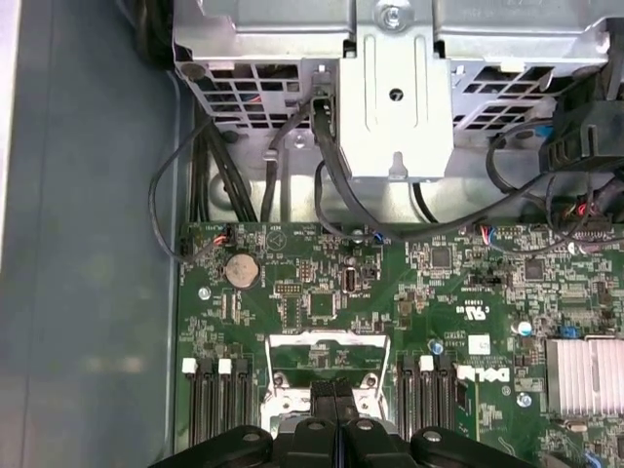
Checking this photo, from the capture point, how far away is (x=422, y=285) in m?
0.239

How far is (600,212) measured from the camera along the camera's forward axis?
0.775 feet

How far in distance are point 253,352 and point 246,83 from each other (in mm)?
153

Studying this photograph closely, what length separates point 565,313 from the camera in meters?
0.237

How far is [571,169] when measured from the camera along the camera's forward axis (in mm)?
191

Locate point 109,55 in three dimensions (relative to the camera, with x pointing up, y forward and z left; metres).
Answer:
(0.077, 0.161, 0.084)

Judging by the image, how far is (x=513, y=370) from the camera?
234mm

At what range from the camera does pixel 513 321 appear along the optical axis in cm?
23.6

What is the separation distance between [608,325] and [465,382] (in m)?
0.103

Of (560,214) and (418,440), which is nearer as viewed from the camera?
(418,440)

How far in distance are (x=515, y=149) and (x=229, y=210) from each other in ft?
0.648

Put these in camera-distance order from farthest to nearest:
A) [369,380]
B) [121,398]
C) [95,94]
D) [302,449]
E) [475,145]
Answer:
[475,145] → [369,380] → [121,398] → [95,94] → [302,449]

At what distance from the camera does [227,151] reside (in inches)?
10.42

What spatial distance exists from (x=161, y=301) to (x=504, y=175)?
23.3cm

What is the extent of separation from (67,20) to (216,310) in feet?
0.531

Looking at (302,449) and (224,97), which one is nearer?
(302,449)

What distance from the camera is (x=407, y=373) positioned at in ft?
0.744

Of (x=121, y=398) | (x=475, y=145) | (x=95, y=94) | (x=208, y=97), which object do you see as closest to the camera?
(x=95, y=94)

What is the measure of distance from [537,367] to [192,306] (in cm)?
21.5

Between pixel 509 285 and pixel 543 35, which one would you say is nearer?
pixel 543 35

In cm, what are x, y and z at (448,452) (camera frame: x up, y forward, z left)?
(-5.4, 9.6, -3.5)

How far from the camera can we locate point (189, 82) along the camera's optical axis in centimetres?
19.0

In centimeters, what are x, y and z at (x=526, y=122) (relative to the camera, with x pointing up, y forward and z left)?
(7.0, 23.2, -13.0)
